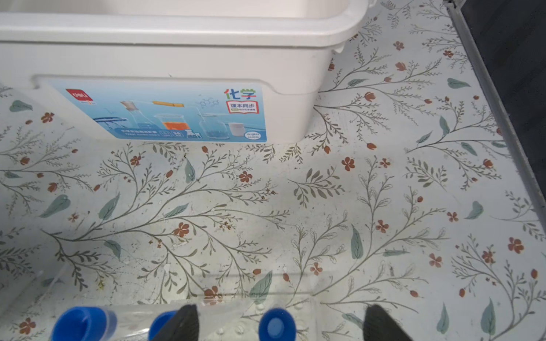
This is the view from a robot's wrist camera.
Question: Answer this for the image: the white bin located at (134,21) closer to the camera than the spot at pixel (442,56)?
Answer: yes

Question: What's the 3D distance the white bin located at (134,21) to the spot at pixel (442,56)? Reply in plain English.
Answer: Measured in 3D, the distance from the white bin located at (134,21) to the spot at pixel (442,56) is 40.8 centimeters.

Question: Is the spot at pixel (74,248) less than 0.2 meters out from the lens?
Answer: no

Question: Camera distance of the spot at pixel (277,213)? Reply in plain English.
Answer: The spot at pixel (277,213) has a depth from the camera of 28.1 centimeters.

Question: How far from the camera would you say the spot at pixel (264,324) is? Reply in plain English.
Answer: The spot at pixel (264,324) is at a depth of 9.8 centimeters.

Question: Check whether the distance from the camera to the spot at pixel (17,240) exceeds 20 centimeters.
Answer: yes

